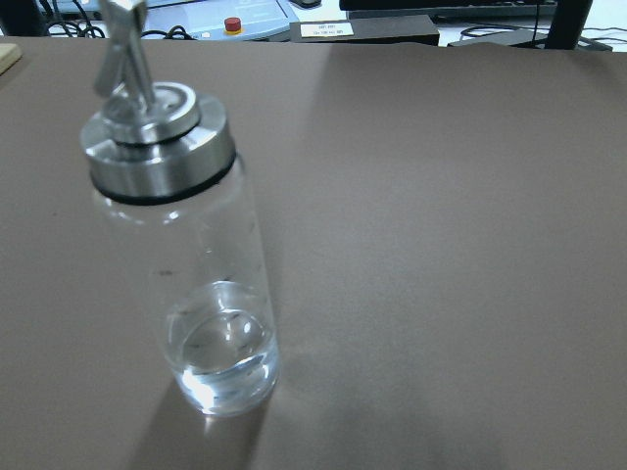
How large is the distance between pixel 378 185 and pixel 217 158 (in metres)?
0.246

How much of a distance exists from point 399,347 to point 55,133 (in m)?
0.401

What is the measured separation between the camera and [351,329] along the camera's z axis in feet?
0.948

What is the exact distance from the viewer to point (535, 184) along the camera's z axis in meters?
0.384

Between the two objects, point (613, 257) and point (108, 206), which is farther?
point (613, 257)

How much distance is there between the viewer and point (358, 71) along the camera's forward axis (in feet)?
1.754

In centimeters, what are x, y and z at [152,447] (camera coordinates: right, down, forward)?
(-8.7, 11.5, 24.1)

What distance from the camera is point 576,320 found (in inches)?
11.40

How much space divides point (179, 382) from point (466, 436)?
6.11 inches

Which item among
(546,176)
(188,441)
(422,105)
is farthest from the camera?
(422,105)

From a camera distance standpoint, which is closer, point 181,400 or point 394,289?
point 181,400

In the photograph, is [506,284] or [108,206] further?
[506,284]

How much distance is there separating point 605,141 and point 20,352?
1.666 ft

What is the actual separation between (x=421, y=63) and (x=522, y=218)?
0.274m

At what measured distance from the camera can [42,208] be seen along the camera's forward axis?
379 mm

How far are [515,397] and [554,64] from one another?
44.2 centimetres

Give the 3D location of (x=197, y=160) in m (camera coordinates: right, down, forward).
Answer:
(-0.040, -0.025, 0.153)

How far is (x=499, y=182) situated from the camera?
0.387m

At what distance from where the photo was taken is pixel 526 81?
0.509m

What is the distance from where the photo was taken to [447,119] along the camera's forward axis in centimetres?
45.9

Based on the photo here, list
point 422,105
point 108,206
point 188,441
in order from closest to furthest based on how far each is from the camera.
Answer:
point 108,206 → point 188,441 → point 422,105

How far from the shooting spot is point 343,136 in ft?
1.450

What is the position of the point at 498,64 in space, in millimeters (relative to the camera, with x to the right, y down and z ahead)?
(219, -202, 539)
